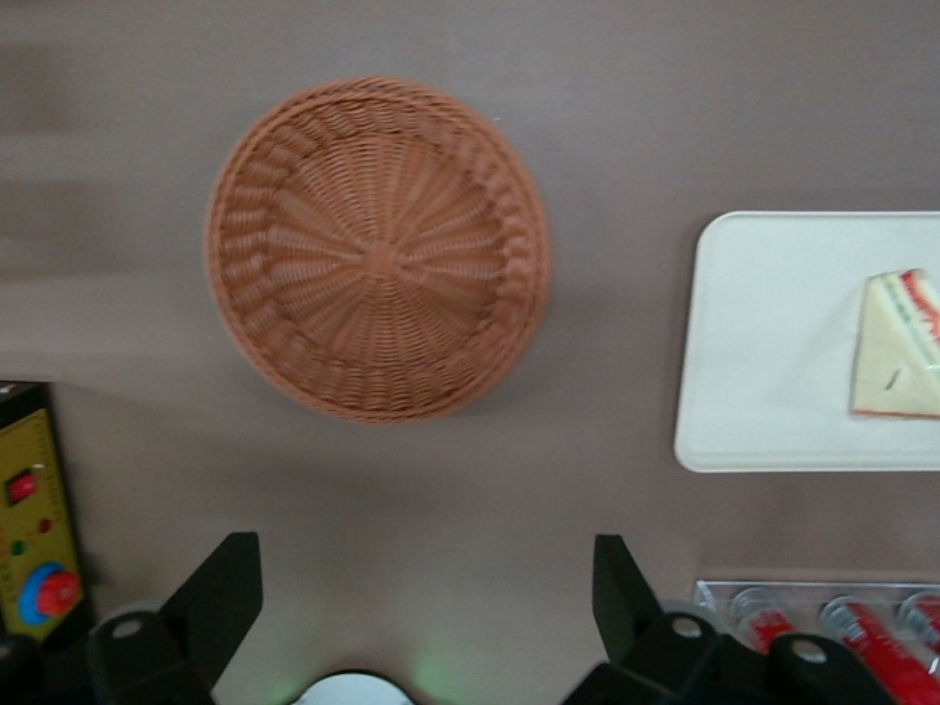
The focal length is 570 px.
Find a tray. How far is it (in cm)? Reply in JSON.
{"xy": [764, 353], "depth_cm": 56.3}
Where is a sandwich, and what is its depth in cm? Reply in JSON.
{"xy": [899, 345], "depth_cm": 56.0}
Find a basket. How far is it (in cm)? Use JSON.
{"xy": [379, 247], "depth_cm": 51.8}
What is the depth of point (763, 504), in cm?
61.7
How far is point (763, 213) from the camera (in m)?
0.522
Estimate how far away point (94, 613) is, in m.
0.654
